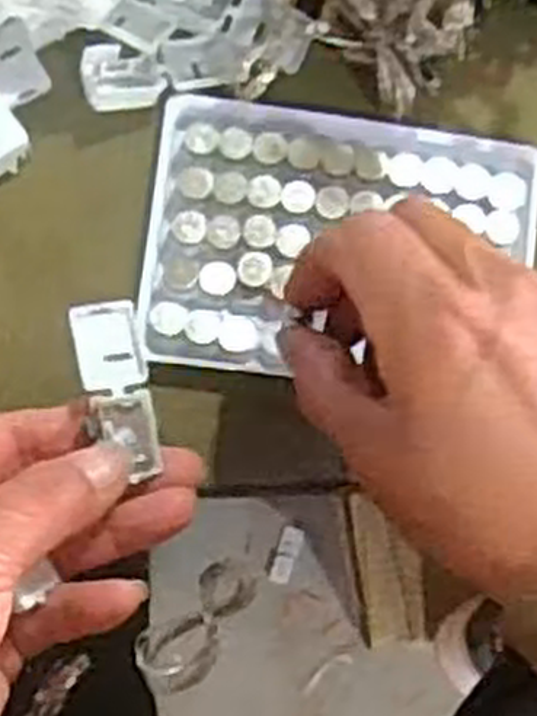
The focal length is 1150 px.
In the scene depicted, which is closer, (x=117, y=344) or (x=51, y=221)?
(x=117, y=344)

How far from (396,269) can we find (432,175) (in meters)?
0.11

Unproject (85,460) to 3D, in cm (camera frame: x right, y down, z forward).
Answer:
(-5.2, 2.9, 32.2)

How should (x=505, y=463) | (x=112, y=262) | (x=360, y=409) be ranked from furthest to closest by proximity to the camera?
(x=112, y=262) > (x=360, y=409) > (x=505, y=463)

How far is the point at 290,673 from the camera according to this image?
3.402ft

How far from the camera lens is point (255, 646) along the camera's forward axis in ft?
3.41

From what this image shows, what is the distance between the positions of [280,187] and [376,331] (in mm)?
104

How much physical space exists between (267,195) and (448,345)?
4.75 inches

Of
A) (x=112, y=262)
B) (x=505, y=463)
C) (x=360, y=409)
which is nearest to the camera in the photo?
(x=505, y=463)

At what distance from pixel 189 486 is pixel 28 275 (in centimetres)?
9.9

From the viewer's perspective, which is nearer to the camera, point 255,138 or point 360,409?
point 360,409

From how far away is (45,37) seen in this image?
1.325 ft

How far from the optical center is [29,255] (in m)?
0.39

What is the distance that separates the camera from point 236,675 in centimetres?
103.0

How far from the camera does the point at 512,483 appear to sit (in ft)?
0.97

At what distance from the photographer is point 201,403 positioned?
0.38 meters

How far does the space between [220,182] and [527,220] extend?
0.340ft

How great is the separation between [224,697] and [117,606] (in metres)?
0.75

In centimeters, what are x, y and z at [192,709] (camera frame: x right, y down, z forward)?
(-6.9, 32.0, 101.8)

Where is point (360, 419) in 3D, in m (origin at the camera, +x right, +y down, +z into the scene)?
(0.025, 0.018, 0.325)

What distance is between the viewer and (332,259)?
13.03 inches

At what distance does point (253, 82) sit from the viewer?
1.334ft

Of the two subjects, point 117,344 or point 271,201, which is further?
point 271,201
